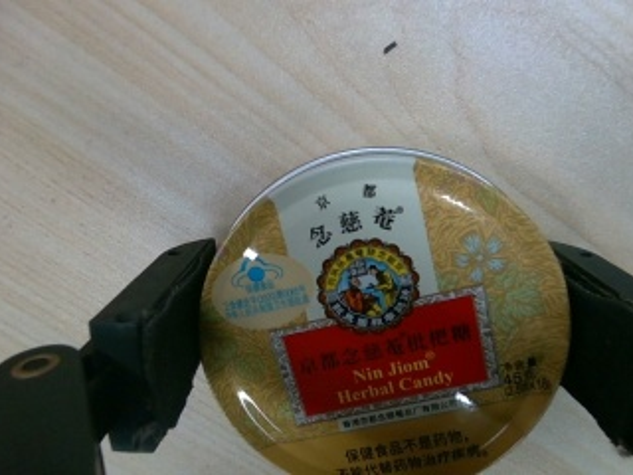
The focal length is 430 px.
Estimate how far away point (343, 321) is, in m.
0.071
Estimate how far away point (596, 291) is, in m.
0.072
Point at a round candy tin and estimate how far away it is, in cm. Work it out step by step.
Pixel: (384, 327)
Edges: (202, 311), (566, 311)
Span in pixels = 566 - 202 = 364 px
True span ≈ 6.1 cm
Depth = focal length × true span / span in pixels = 430 × 6.1 / 364 = 7.2 cm
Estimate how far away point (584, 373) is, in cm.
7.4
